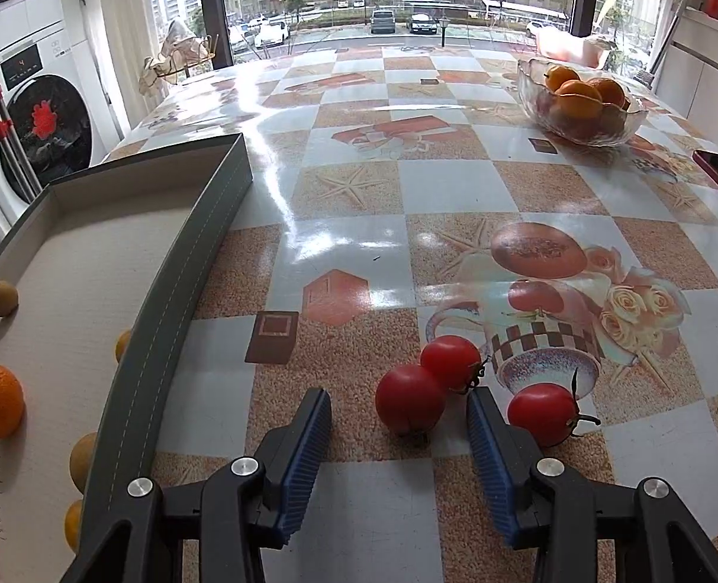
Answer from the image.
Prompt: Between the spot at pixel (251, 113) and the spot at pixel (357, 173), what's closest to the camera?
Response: The spot at pixel (357, 173) is nearer the lens.

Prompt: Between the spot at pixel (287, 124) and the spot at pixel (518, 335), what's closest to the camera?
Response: The spot at pixel (518, 335) is nearer the lens.

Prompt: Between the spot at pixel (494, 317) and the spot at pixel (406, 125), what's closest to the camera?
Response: The spot at pixel (494, 317) is nearer the lens.

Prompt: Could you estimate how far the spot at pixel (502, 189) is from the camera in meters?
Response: It's roughly 0.207 m from the lens.

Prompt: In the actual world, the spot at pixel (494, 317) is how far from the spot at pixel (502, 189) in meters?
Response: They're about 0.101 m apart.

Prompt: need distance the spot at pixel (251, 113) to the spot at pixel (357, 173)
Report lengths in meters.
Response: ~0.183 m

